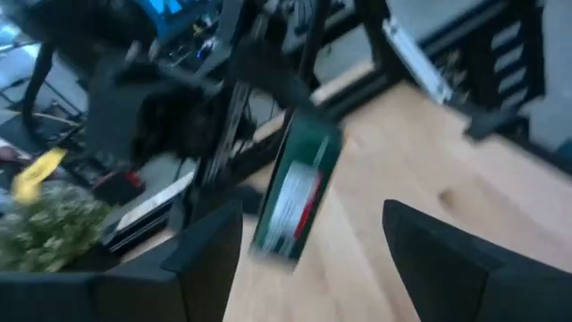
Which object has the greater depth, the point at (190, 156) or the point at (491, 105)? point at (491, 105)
the point at (416, 284) or the point at (121, 104) nearer to camera point at (416, 284)
How far off is the point at (239, 265) from the point at (416, 284)? I need it in mm. Just the number. 346
Depth of the point at (513, 202) from the viewer? I need it in mm. Just the number. 255
How much distance separates the camera from the point at (239, 265)? I need it in mm. Just the number. 397
So how far away from us is the point at (313, 21) in this picture? I need it in mm. Just the number. 446
Judging from the image, how far is the point at (190, 156) from the point at (513, 202)? I need it in mm. Just the number. 278
